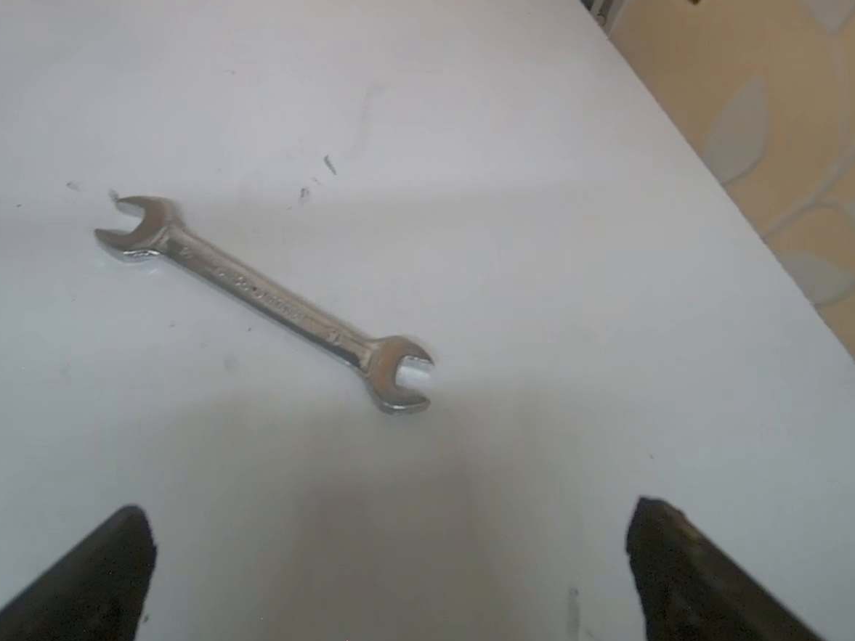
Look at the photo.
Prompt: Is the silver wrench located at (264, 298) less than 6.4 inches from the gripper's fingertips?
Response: Yes

